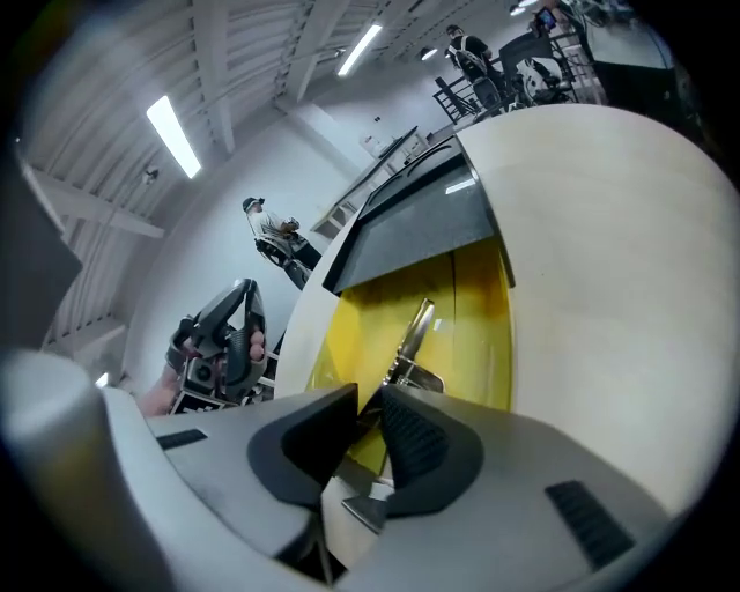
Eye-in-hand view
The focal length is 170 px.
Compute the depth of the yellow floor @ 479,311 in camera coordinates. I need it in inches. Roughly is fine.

5 in

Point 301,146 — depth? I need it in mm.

2614 mm

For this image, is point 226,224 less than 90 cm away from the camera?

No

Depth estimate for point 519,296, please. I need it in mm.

112 mm

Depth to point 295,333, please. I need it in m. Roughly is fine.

0.45 m

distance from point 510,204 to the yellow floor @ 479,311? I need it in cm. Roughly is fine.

15 cm

